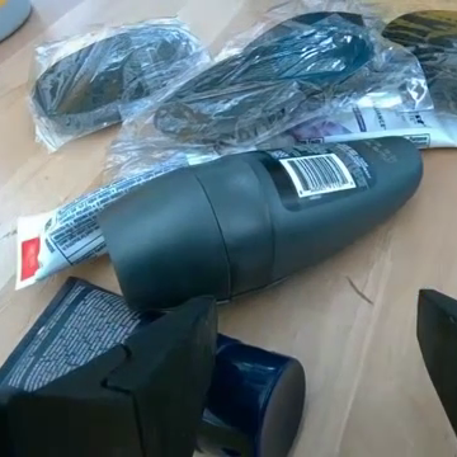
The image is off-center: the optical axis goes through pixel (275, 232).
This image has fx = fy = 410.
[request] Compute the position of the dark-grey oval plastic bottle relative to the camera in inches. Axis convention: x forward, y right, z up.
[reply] [4.6, -0.3, 0.2]
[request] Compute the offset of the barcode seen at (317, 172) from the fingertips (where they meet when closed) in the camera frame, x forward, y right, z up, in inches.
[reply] [0.8, 0.1, 1.5]
